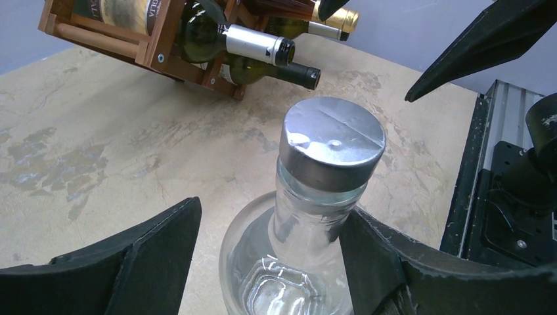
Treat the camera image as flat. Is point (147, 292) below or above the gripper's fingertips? Below.
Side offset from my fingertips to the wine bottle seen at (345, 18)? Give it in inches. Right by 3.7 inches.
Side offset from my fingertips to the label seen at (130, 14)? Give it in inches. Left by 5.9 inches.
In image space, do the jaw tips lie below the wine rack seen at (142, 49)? Yep.
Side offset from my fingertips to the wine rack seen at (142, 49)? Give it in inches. Left by 4.6 inches.
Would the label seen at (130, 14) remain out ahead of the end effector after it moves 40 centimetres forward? Nope.
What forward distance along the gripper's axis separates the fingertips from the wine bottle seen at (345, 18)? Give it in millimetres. 323 millimetres.
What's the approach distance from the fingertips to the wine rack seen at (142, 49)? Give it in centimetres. 15.8 centimetres.
